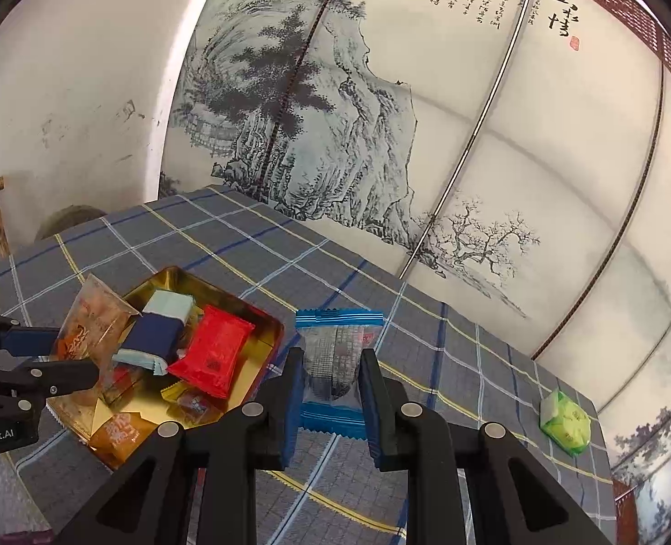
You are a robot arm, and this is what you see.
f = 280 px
Prompt: Which is nearer to us in this shot, the surface at column 285, row 230 or the surface at column 341, row 277?
Response: surface at column 341, row 277

Prompt: From the camera, how far is the surface at column 341, row 221 (centimetres)? A rough figure will do.
Response: 77

Prompt: the surface at column 317, row 170 or the surface at column 423, row 79 nearer to camera
Response: surface at column 423, row 79

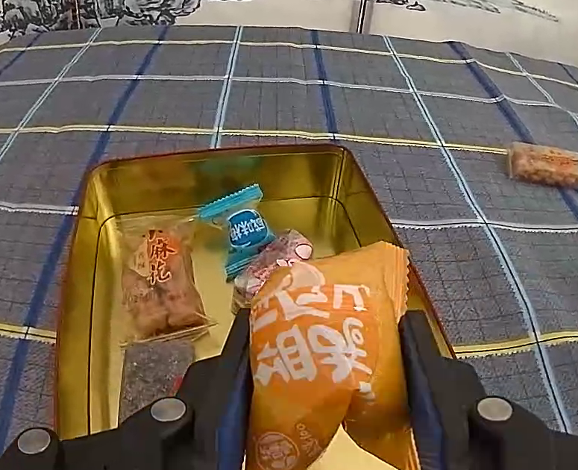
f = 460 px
Prompt: Which is nearer to us in this shot, the surface at column 345, row 22 or the surface at column 497, row 342?
Response: surface at column 497, row 342

Prompt: From the camera, how far is the surface at column 11, row 405 (centimetres)? A rough figure will do.
Response: 21

Prompt: the surface at column 242, row 452 or the surface at column 441, row 289 nearer to camera
Response: surface at column 242, row 452

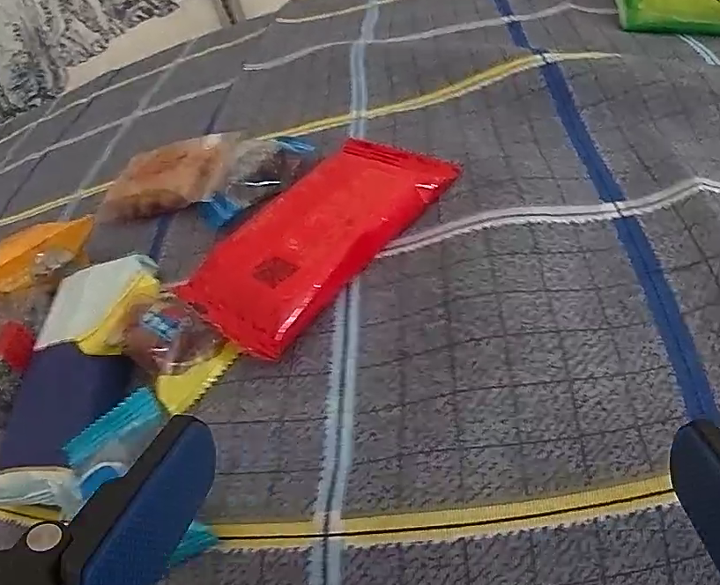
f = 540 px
Prompt: Which is nearer to us in this shot, the surface at column 302, row 285 or the surface at column 695, row 355?
Response: surface at column 695, row 355

Prompt: From the camera, how far is the surface at column 31, row 92 (centimetres)? A rough figure will do.
Response: 70

Prompt: the surface at column 434, row 312 or the surface at column 719, row 477 nearer to camera
Response: surface at column 719, row 477

